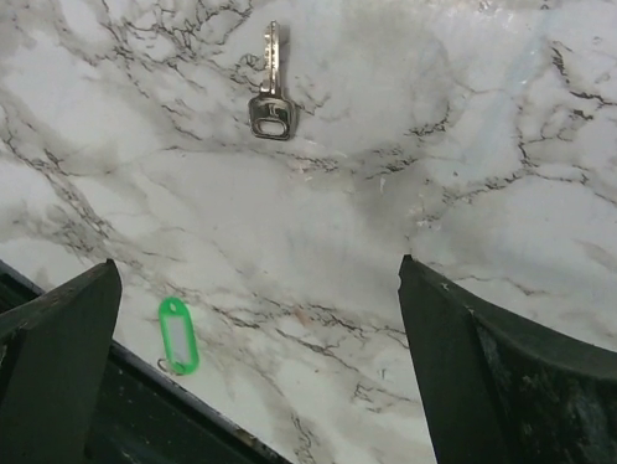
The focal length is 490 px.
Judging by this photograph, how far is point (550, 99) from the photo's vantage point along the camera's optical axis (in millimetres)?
184

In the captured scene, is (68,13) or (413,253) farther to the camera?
(68,13)

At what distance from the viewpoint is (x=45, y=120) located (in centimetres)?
29.3

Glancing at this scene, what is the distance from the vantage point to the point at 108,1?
250mm

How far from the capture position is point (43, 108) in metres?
0.291

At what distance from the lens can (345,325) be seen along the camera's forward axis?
246mm

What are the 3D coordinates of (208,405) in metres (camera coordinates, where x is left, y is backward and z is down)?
(0.062, -0.301, 0.106)

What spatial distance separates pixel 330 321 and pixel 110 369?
0.178 meters

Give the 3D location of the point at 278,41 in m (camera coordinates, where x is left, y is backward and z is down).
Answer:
(0.014, -0.219, -0.087)

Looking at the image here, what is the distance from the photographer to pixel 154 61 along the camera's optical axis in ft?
0.817

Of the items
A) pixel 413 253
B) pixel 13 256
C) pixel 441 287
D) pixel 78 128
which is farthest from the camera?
pixel 13 256

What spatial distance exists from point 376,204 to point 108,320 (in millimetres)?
128

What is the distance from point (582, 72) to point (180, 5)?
0.181 m

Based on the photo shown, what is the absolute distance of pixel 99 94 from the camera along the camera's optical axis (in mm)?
270

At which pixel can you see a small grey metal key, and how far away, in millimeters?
(273,97), 226 millimeters

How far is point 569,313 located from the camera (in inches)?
7.98

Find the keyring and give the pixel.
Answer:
(176, 335)

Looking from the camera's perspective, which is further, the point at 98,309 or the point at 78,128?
the point at 78,128
